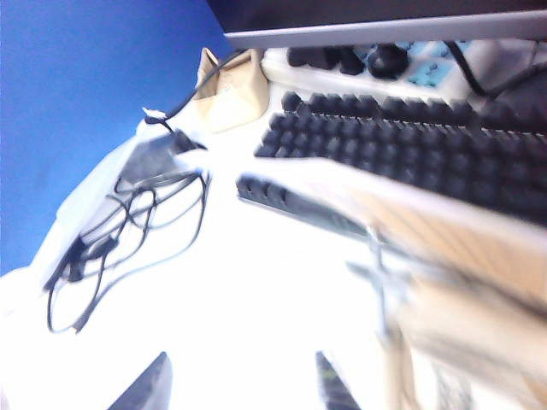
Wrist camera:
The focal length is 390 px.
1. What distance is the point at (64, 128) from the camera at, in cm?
It's 49.7 cm away.
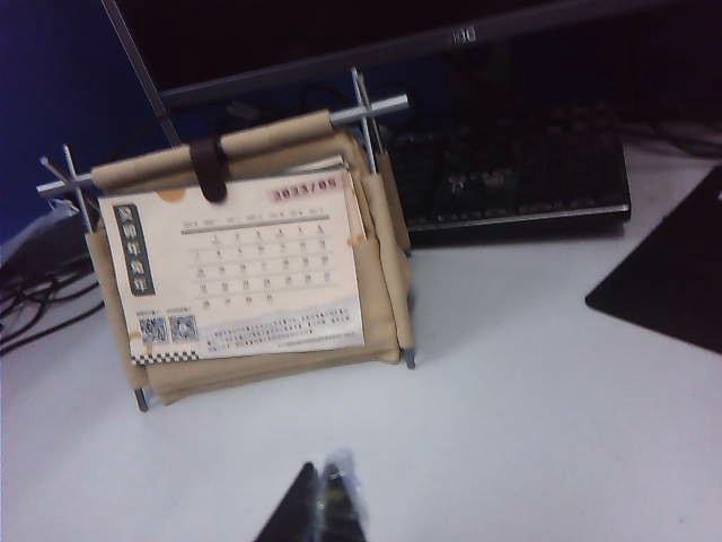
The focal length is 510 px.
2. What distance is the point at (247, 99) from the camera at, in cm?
It's 60.7 cm away.
